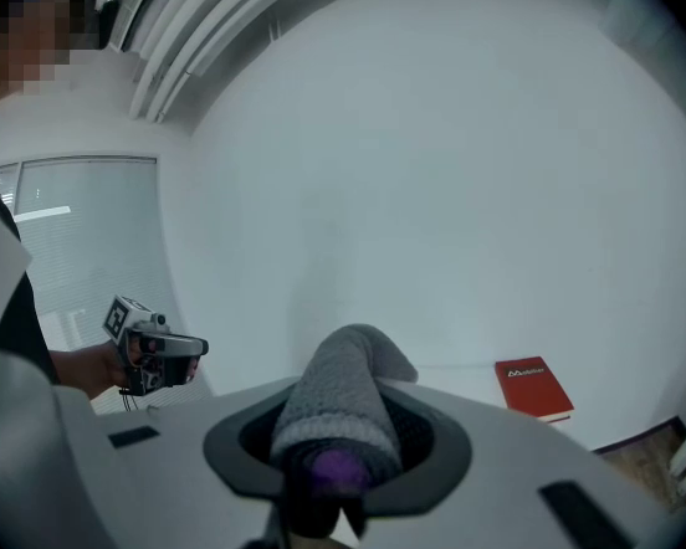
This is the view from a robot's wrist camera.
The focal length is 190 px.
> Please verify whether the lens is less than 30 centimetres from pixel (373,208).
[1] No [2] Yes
1
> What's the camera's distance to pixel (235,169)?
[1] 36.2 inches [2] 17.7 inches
1
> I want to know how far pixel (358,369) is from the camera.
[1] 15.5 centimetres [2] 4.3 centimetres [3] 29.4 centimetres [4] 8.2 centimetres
4
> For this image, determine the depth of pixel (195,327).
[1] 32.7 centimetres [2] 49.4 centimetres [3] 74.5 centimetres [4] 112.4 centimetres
4
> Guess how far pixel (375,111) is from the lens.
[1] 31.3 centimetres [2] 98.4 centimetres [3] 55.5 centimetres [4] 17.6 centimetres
3
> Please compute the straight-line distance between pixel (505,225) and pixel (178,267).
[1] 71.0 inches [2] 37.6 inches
1
